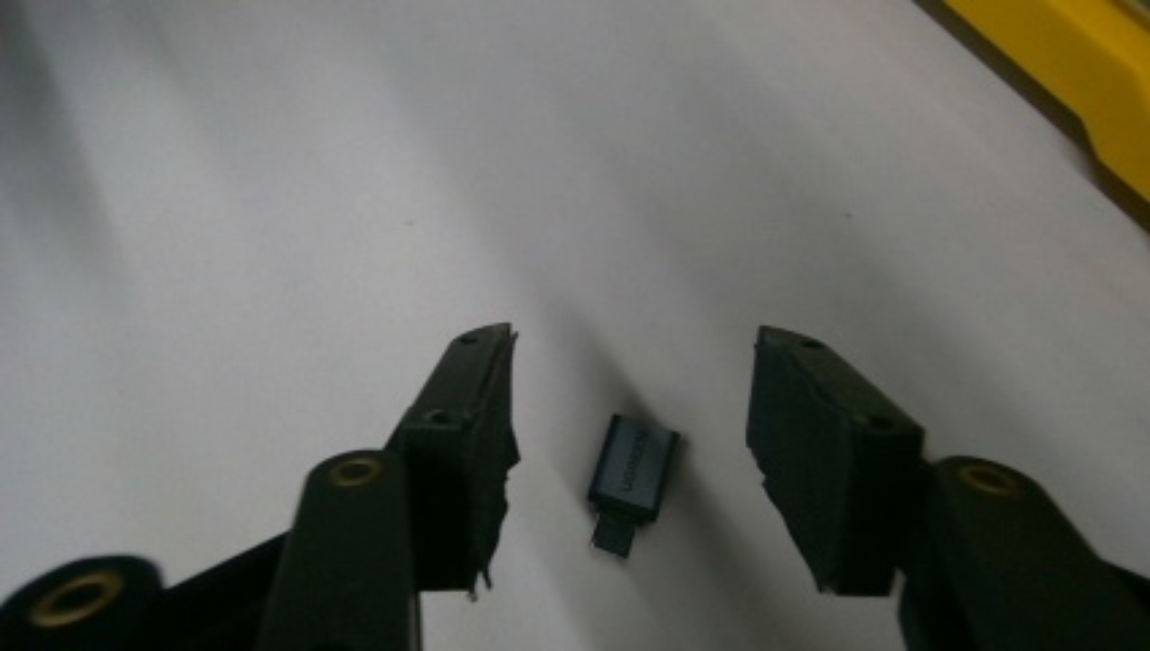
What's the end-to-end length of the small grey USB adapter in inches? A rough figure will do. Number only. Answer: 1
